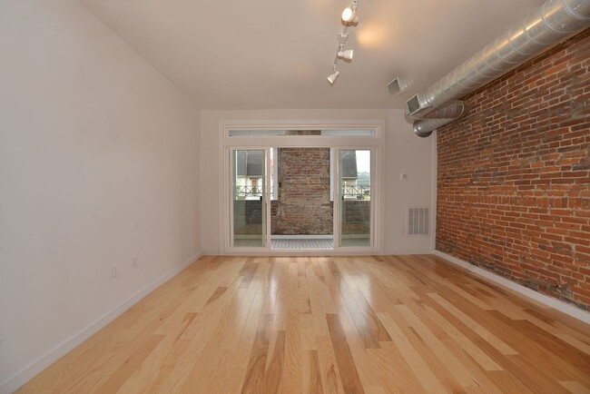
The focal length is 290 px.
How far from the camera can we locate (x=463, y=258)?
436cm

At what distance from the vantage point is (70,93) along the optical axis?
7.14ft

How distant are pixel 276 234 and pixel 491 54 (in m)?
5.83

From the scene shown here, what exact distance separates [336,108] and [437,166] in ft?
6.81

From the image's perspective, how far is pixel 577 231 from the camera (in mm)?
2619

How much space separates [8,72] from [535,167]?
4441 millimetres

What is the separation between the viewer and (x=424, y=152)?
5207 millimetres

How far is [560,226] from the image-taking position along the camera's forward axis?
2789 mm

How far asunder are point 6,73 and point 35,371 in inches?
72.0

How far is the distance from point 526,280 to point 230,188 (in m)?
4.38

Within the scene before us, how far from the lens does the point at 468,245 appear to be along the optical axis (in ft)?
13.9

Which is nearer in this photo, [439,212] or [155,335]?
[155,335]

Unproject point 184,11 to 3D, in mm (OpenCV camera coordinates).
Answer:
(-901, -1517, 2381)

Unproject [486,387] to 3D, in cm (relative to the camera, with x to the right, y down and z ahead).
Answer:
(112, 111, 170)

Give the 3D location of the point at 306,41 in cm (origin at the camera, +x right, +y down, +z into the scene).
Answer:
(11, -152, 284)

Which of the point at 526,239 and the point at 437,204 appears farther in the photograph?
the point at 437,204

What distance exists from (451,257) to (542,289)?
168 centimetres

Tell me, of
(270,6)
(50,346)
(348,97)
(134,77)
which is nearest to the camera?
(50,346)

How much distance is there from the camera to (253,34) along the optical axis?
2.71 m

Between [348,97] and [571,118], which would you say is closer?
[571,118]

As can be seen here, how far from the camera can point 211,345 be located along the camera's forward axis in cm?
219

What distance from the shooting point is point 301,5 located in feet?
7.57

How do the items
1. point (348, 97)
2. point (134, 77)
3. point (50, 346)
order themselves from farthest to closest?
point (348, 97) > point (134, 77) > point (50, 346)
